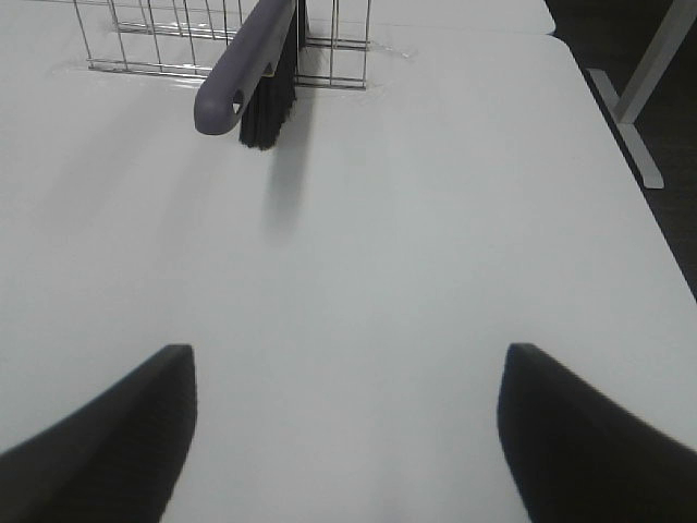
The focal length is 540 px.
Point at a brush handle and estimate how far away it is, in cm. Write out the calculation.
Pixel: (251, 57)
Edge pixels: (225, 51), (261, 75)
Size in the image = sqrt((261 - 225)**2 + (75 - 51)**2) = 43 px
True size ~ 3.0 cm
Distance = focal length * true size / size in the image = 540 * 3.0 / 43 = 37.7 cm
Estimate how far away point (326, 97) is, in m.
0.588
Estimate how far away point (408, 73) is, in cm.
63.1
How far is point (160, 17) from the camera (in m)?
0.662
